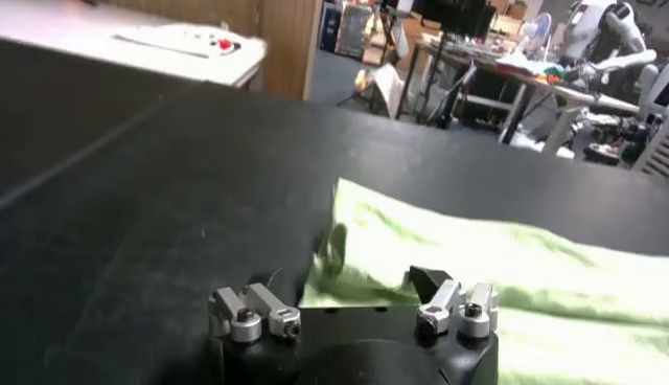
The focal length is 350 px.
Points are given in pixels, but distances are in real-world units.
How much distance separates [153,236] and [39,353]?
3.53 inches

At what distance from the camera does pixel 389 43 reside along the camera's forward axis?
143.96 inches

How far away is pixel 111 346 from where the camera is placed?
164 millimetres

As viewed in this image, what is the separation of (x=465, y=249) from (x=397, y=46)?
12.213 feet

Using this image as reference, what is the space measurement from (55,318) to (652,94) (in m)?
2.363

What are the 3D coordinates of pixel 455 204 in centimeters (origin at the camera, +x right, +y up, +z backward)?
(13.1, -1.2, -37.3)

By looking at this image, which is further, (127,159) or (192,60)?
(192,60)

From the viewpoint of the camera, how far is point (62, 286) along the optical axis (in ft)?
0.608

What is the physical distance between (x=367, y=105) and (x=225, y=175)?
352.3 cm

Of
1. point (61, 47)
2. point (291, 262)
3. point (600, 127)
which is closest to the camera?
point (291, 262)

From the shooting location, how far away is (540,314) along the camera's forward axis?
246mm

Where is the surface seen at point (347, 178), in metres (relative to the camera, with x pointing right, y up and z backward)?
(0.013, 0.016, -0.369)

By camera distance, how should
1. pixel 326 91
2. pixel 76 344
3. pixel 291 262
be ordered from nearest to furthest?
pixel 76 344
pixel 291 262
pixel 326 91

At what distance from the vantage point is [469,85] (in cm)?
374.1

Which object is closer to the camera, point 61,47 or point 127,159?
point 127,159

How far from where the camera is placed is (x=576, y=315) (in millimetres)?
248

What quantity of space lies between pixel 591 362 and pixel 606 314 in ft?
0.192

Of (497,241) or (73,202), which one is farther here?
(497,241)

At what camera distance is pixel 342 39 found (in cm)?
617.0

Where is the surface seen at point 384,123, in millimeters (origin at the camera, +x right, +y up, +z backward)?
(79, 112, -551)

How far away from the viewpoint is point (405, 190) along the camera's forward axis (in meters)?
0.374

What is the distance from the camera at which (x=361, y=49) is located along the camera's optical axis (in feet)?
20.230

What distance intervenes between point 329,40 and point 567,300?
269.26 inches
